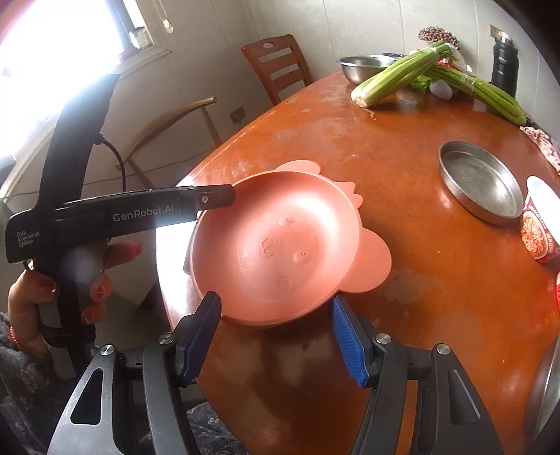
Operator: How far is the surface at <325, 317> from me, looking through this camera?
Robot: 15 centimeters.
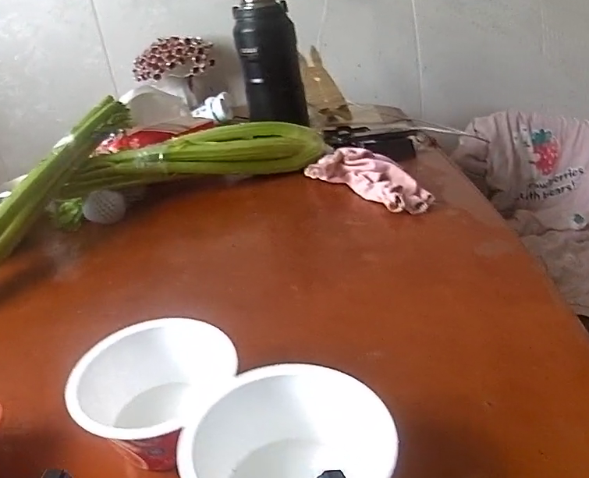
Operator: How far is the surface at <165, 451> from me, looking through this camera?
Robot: 26 centimeters.
